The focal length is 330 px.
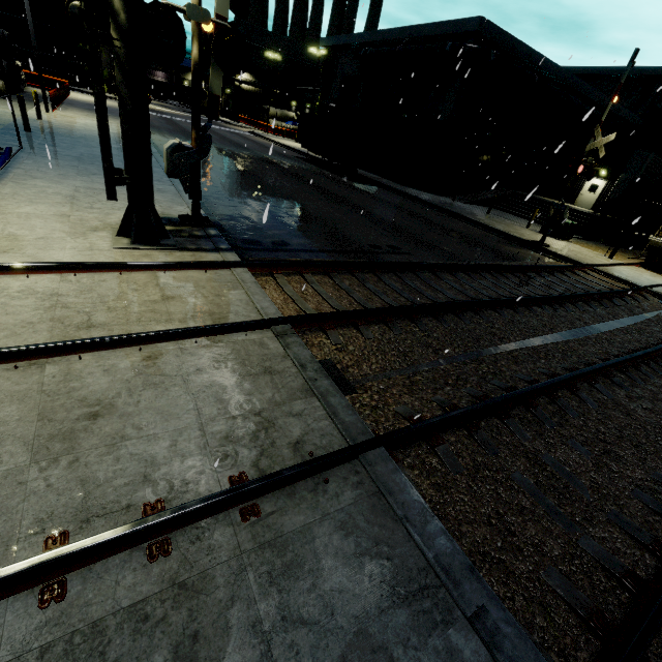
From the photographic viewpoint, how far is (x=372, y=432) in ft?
11.5

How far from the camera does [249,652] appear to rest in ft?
6.27

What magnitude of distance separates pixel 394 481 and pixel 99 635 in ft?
7.40

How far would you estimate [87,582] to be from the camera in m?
2.01

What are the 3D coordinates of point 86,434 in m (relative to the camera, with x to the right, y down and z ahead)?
(-2.09, 0.89, 2.82)

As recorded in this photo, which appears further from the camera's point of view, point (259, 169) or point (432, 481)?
point (259, 169)

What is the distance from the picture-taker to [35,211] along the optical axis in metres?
6.59

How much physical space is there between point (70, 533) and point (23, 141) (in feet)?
49.7

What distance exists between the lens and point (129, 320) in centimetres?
429

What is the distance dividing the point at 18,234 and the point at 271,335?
192 inches

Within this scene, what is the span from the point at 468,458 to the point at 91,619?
11.1 ft

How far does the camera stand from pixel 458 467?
11.6ft

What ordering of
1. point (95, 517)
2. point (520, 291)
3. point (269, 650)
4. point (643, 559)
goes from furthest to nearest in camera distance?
1. point (520, 291)
2. point (643, 559)
3. point (95, 517)
4. point (269, 650)

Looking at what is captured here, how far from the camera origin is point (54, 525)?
2.22m

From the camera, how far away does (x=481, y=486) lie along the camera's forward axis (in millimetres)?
3391

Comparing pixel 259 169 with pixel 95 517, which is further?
pixel 259 169

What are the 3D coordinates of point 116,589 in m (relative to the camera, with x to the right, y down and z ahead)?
(-1.31, 1.57, 2.02)

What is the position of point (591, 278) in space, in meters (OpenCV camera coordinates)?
(10.33, -2.07, 13.15)

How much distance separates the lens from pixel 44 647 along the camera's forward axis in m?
1.76

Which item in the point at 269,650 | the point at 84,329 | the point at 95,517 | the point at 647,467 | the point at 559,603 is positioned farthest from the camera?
the point at 647,467

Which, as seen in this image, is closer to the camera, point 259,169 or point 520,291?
point 520,291

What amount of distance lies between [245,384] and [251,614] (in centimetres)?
211

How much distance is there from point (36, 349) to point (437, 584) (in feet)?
13.8
